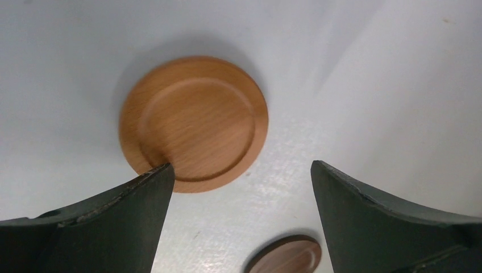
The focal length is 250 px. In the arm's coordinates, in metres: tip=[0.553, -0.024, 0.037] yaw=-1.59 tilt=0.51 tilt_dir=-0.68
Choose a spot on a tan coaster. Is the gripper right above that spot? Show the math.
Tan coaster: at (193, 124)
Going straight down, the gripper lands at: (231, 153)
Gap right in the image ≈ -0.022 m
Gap up in the image ≈ 0.026 m
Image right, in the arm's axes = (cos(yaw), sin(yaw)) = (cos(-1.59), sin(-1.59)) = (-0.019, -1.000)
Image up, in the arm's axes = (-sin(yaw), cos(yaw)) = (1.000, -0.019)
Move = gap right * image right + gap up * image up = -0.022 * (-0.019, -1.000) + 0.026 * (1.000, -0.019) = (0.026, 0.022) m
New position = tip + move = (0.553, -0.024) + (0.026, 0.022) = (0.579, -0.002) m
Distance to move = sqrt(0.026^2 + 0.022^2) = 0.034 m
Lined up (within 0.02 m)? 0.034 >= 0.02, so no
